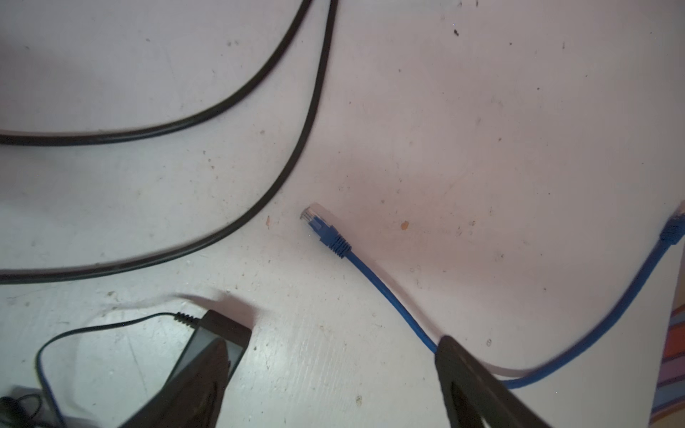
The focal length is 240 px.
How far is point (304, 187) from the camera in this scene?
18.4 cm

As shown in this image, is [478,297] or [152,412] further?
[478,297]

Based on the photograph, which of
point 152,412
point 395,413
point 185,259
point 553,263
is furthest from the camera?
point 553,263

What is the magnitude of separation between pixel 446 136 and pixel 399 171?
0.052 meters

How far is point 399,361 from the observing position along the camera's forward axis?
19.8 centimetres

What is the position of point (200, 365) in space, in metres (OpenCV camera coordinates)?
(-0.041, 0.046, 0.077)

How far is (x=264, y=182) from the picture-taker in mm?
179

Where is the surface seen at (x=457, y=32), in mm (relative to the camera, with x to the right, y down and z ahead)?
(111, -147, 207)

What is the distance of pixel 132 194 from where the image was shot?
0.538 feet

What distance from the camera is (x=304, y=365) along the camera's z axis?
185 millimetres

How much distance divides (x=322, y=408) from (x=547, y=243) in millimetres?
242

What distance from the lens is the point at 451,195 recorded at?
0.206m

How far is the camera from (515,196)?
0.217 meters

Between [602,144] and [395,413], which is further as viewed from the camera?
[602,144]

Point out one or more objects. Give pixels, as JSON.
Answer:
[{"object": "black power adapter", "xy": [218, 333]}]

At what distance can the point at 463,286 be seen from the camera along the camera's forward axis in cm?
20.8

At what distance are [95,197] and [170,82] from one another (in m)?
0.088

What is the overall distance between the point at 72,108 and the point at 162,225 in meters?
0.091
